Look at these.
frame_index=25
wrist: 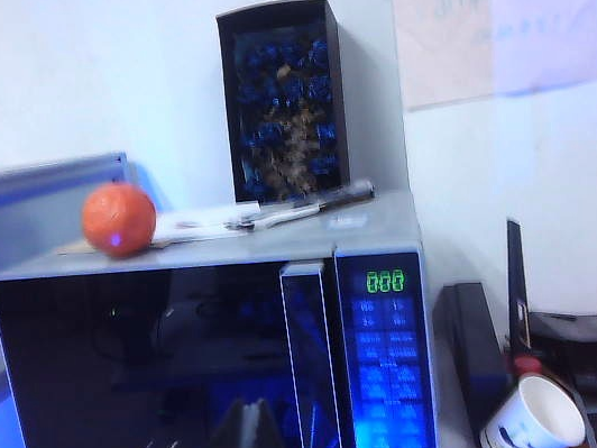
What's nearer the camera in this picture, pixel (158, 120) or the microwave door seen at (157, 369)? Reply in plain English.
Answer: Comparing how far pixel (158, 120) and the microwave door seen at (157, 369) are from the camera, the nearer is the microwave door seen at (157, 369).
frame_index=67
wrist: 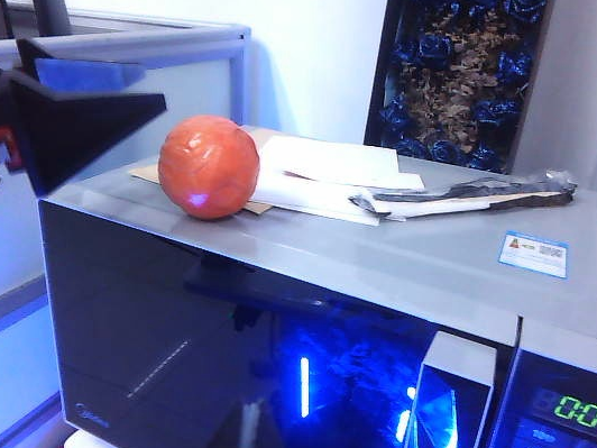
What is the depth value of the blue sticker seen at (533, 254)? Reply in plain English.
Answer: The distance from the camera to the blue sticker seen at (533, 254) is 381 millimeters.
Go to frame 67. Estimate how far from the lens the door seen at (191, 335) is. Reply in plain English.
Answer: From the lens, the door seen at (191, 335) is about 389 millimeters away.
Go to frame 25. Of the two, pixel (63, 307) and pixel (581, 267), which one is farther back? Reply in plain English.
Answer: Looking at pixel (63, 307) and pixel (581, 267), the one further back is pixel (581, 267).
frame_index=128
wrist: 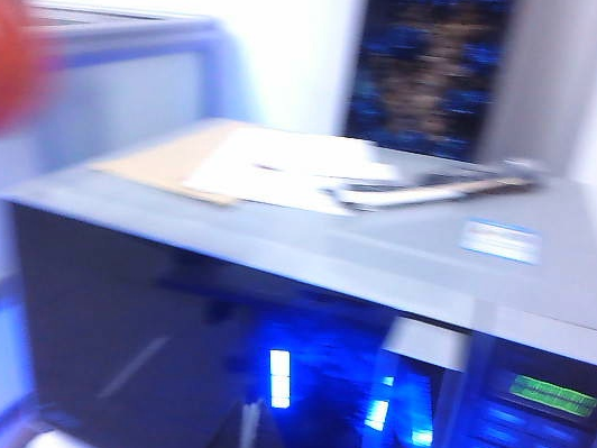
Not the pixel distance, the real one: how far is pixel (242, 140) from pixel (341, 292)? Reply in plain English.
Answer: The direct distance between pixel (242, 140) and pixel (341, 292) works out to 297 millimeters.
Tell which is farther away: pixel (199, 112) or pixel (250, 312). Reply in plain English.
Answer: Ranking pixel (199, 112) and pixel (250, 312) by depth, the farther comes out as pixel (199, 112).
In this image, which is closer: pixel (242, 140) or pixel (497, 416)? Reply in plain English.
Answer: In the comparison between pixel (242, 140) and pixel (497, 416), the closer to the camera is pixel (497, 416).
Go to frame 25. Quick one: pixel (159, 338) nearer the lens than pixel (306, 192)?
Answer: Yep
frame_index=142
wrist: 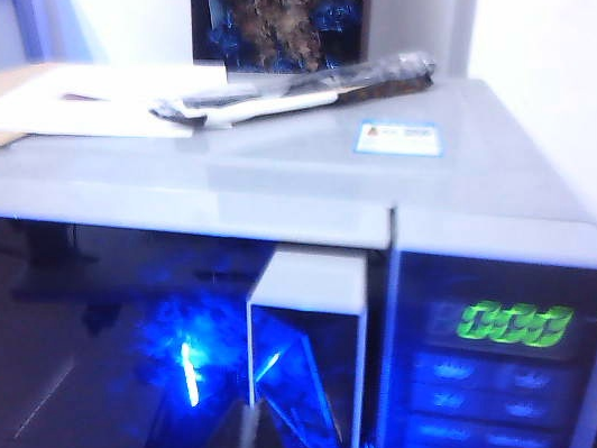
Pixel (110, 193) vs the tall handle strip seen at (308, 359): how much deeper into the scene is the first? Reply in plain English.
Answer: Along the optical axis, pixel (110, 193) lies beyond the tall handle strip seen at (308, 359) by 52 millimeters.
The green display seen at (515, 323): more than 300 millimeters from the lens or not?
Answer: Nope
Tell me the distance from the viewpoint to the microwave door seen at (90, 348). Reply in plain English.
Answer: In camera coordinates, the microwave door seen at (90, 348) has a depth of 217 millimeters.
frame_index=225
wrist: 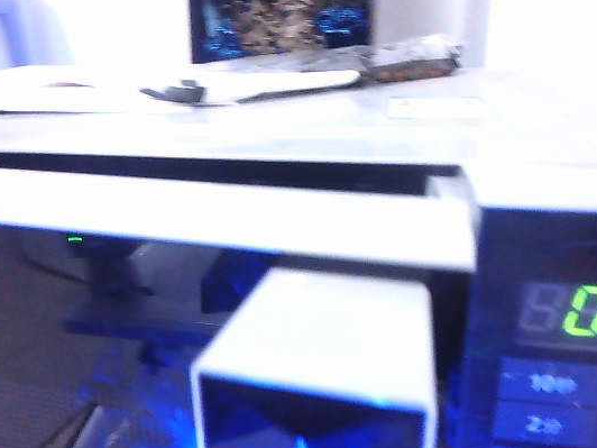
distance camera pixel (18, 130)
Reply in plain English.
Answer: From the viewpoint of this photo, pixel (18, 130) is 203 millimeters away.
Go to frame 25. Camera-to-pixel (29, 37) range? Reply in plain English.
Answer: Looking through the camera, pixel (29, 37) is about 1121 millimeters away.
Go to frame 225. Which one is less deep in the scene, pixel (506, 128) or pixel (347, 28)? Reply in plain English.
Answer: Between pixel (506, 128) and pixel (347, 28), the one more in the foreground is pixel (506, 128).
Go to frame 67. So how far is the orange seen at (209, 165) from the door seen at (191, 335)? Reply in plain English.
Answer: The orange seen at (209, 165) and the door seen at (191, 335) are 131 millimeters apart.
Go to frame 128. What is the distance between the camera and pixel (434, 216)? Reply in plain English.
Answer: Pixel (434, 216) appears at a camera distance of 418 millimeters.
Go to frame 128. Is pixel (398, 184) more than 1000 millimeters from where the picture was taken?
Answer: Nope
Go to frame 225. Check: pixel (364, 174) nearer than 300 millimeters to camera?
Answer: Yep
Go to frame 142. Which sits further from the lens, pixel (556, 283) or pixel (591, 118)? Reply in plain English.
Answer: Of pixel (591, 118) and pixel (556, 283), the one farther from the camera is pixel (591, 118).
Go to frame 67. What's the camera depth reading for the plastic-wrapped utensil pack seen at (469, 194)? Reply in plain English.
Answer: The camera's distance to the plastic-wrapped utensil pack seen at (469, 194) comes out to 455 millimeters.
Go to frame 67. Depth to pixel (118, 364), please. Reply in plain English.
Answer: The depth of pixel (118, 364) is 442 millimeters.
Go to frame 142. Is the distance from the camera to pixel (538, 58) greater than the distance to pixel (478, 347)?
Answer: Yep
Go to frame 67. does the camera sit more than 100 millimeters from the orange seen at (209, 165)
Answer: Yep
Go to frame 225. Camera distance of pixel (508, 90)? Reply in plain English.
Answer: The picture puts pixel (508, 90) at a depth of 279 millimeters.
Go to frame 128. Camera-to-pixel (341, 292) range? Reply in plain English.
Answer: The distance between the lens and pixel (341, 292) is 312 millimeters.
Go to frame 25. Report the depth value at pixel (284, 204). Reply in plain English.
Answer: The distance between the lens and pixel (284, 204) is 755 millimeters.
